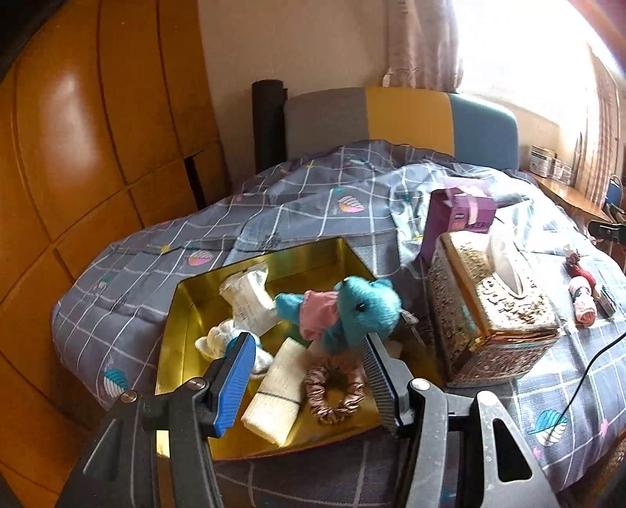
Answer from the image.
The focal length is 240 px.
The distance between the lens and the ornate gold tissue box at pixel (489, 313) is 0.161m.
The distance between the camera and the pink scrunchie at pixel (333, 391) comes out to 0.234m.
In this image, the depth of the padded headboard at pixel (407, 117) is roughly 0.806m.
